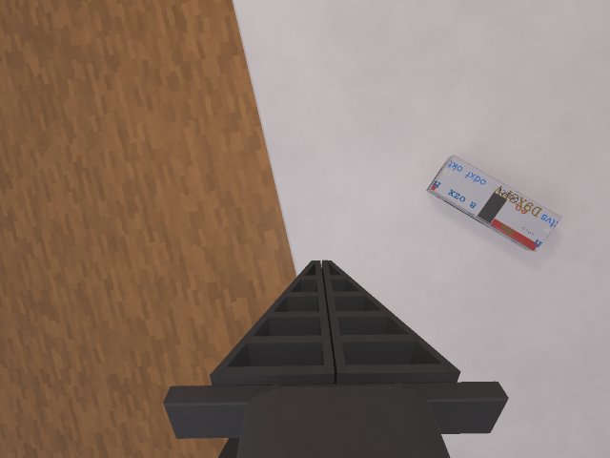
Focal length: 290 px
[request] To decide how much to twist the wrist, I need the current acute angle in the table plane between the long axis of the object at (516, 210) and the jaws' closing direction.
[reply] 32 degrees
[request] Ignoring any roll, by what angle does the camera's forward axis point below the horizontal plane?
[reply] 80 degrees
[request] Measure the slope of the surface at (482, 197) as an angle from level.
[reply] 0 degrees
